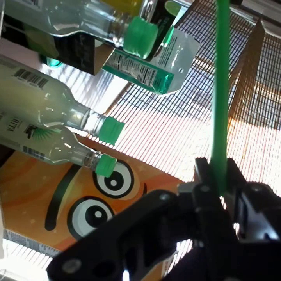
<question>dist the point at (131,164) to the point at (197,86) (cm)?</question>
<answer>Approximately 140.1 centimeters</answer>
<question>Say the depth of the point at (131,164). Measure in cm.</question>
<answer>Approximately 51.7 centimeters</answer>
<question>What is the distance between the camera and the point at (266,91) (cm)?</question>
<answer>Approximately 194.8 centimeters</answer>
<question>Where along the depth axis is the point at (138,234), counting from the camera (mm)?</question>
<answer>Approximately 99 millimeters</answer>
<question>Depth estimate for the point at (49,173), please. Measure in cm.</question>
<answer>Approximately 45.9 centimeters</answer>
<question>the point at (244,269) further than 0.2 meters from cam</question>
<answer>No</answer>
